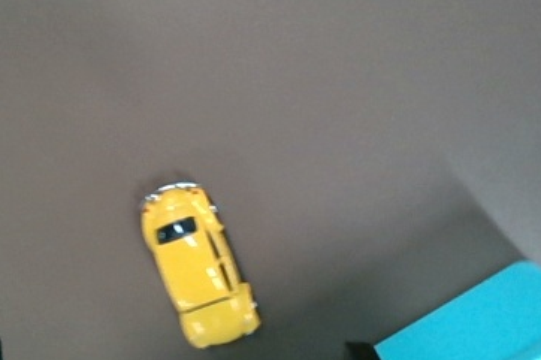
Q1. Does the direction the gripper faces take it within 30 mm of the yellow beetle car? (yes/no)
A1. Yes.

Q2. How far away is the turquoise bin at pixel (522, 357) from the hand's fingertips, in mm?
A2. 204 mm.

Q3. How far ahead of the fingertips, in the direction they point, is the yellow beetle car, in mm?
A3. 186 mm.

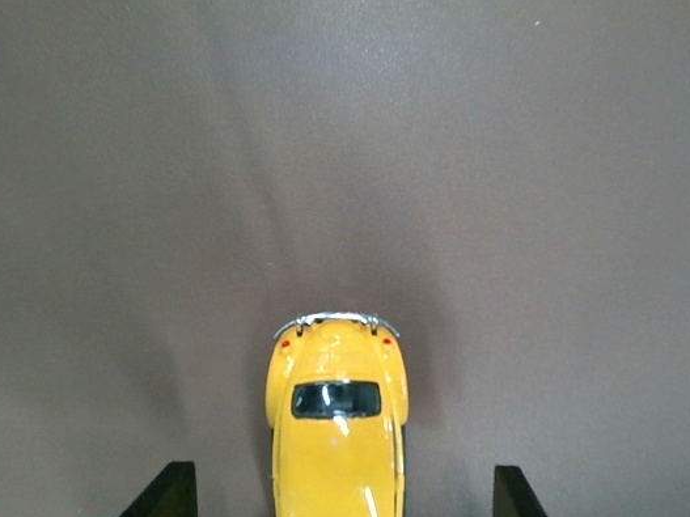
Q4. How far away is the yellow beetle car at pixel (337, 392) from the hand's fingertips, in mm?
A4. 37 mm.

